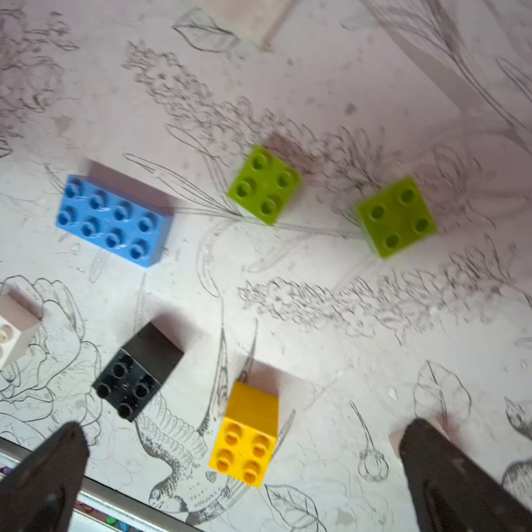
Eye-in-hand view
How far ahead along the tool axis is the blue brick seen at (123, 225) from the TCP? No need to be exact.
0.12m
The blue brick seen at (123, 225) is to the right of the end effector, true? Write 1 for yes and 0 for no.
0
